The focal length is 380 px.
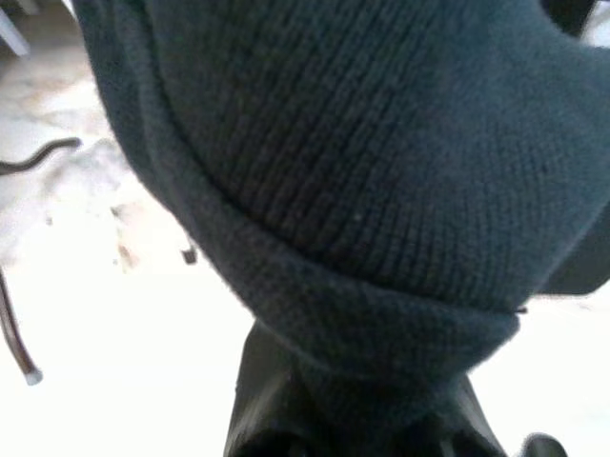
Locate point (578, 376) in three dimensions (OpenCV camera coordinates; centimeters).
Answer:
(45.2, 23.9, 62.3)

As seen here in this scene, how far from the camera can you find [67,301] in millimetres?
738

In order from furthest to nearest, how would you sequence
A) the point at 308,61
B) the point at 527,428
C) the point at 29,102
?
the point at 29,102 → the point at 527,428 → the point at 308,61

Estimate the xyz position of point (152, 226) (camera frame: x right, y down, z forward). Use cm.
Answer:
(-31.7, -1.1, 79.5)

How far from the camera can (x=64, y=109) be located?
975 millimetres

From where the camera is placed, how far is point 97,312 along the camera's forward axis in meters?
0.722

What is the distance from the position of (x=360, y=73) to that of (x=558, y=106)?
3.4cm

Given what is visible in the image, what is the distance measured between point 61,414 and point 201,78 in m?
0.787

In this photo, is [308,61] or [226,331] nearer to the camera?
[308,61]

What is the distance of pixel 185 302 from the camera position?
0.719 metres

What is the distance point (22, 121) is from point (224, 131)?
117.8 cm

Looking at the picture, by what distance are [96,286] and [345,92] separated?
2.674ft

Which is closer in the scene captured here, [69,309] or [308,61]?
[308,61]

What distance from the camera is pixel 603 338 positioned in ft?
2.123

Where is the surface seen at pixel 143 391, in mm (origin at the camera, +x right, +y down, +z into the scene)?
(-276, 276, 654)

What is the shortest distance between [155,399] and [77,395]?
142 millimetres

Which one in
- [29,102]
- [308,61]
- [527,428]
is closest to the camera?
[308,61]

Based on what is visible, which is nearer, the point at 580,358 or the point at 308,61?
the point at 308,61

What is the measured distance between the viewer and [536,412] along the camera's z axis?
1.983ft

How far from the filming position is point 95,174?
0.870 m

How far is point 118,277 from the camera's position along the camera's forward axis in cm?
75.0

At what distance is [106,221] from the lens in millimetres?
811

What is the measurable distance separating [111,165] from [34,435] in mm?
552
